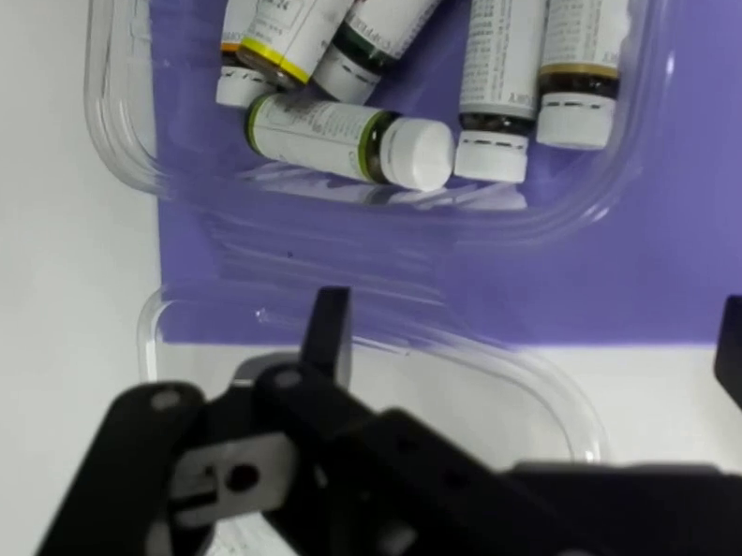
Operator: is the lid at [493, 153] thinner than 34 mm across
Yes or no?
Robot: Yes.
Operator: How far is the lid at [493, 153] from me, looking through this camera? Use millimetres. No need to be exact.
Robot: 205 mm.
Operator: How much does the lid at [493, 153] measure along its longest side? Use millimetres. No need to be exact.
Robot: 21 mm.
